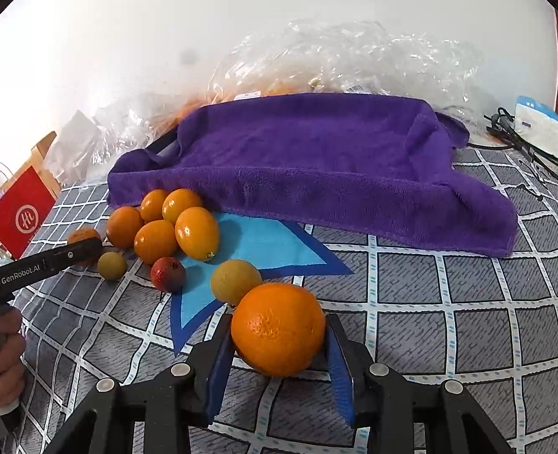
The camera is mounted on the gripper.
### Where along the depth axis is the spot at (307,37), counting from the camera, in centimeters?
34.5 cm

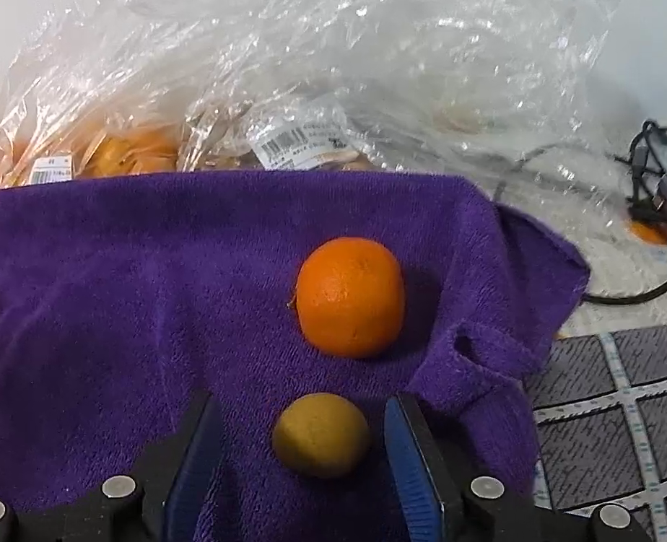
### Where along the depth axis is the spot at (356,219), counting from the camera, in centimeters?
19.2 cm

